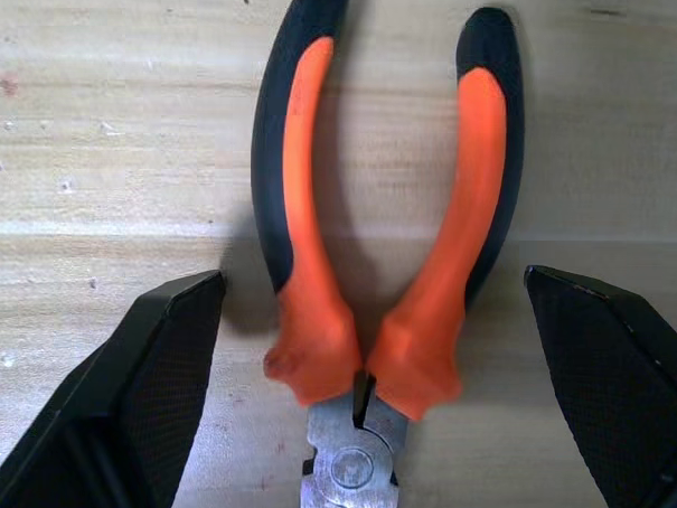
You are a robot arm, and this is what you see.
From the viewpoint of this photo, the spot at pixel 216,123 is 10.3 centimeters away.
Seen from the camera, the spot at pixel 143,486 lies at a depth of 6.3 centimeters.
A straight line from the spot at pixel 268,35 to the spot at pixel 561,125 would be 7.5 centimeters long.
